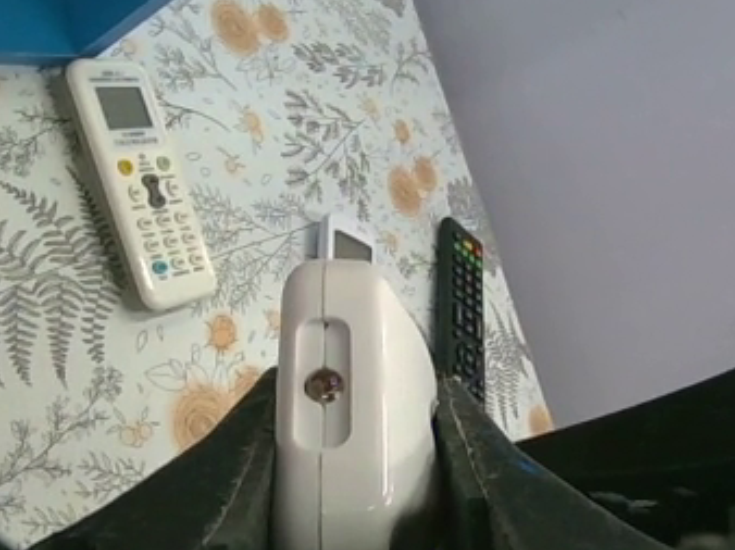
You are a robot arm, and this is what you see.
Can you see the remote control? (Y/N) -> Y.
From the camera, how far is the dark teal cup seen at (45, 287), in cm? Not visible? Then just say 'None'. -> None
